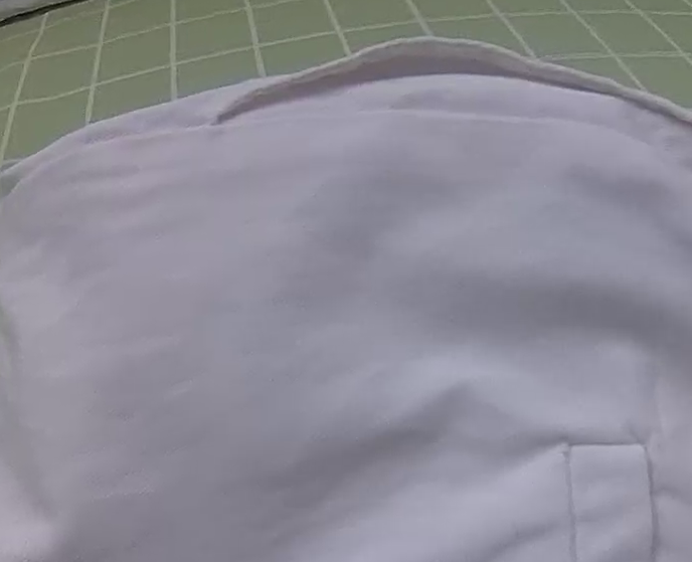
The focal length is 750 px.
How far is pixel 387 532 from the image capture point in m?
0.134

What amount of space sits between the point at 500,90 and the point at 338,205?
0.039 metres

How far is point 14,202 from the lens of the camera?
0.165 metres

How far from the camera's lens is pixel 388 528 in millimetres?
135

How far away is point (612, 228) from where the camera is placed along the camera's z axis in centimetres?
13.9

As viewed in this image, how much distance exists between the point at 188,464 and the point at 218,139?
0.215 ft

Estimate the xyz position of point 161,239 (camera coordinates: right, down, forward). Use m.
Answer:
(-0.037, -0.009, 0.150)

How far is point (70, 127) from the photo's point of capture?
0.986 feet

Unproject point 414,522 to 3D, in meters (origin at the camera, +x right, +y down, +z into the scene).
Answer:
(0.012, 0.044, 0.135)

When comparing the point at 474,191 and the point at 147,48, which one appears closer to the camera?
the point at 474,191

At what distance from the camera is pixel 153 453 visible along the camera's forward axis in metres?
0.135

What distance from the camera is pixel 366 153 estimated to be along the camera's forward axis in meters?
0.147

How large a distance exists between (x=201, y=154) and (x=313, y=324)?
0.044 metres

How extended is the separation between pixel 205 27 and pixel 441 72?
0.229m

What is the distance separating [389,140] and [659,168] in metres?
0.052

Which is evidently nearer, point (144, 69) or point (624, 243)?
point (624, 243)

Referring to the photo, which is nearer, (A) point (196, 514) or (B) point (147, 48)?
(A) point (196, 514)

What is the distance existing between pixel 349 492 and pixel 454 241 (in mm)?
50

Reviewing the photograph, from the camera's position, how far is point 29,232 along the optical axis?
0.161m

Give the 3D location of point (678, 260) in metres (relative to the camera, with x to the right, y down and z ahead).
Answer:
(0.062, -0.006, 0.137)

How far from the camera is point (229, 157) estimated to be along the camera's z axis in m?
0.154
